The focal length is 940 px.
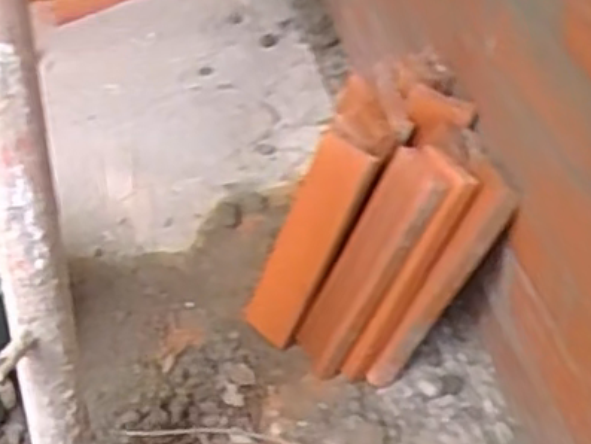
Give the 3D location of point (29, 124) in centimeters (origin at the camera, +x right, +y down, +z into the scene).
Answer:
(-15.1, -5.5, 52.3)

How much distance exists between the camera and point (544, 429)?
0.851m

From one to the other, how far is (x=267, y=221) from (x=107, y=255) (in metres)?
0.194

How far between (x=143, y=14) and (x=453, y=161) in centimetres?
106.7

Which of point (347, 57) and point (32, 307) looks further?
point (347, 57)

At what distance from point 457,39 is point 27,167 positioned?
523 mm

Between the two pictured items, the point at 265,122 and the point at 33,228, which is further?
the point at 265,122

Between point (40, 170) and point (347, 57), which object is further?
point (347, 57)

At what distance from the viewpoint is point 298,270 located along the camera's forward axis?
943 mm

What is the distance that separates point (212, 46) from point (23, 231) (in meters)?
1.068

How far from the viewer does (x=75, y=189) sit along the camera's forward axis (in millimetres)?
1270

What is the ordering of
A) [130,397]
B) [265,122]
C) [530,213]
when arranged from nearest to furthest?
1. [530,213]
2. [130,397]
3. [265,122]

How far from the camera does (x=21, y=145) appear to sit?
1.722ft

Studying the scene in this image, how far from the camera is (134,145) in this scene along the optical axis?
1.339 meters

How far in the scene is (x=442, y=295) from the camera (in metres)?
0.837

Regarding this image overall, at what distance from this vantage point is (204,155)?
1250mm

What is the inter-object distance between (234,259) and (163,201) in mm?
164

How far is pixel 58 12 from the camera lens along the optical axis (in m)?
1.731

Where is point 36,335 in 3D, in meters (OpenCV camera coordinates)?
(-0.172, 0.075, 0.606)

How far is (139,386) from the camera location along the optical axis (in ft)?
2.984

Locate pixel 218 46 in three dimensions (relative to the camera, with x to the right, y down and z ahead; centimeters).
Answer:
(-13.0, -29.0, 157.0)

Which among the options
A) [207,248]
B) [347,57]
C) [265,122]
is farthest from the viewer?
[347,57]

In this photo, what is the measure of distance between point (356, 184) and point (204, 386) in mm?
242
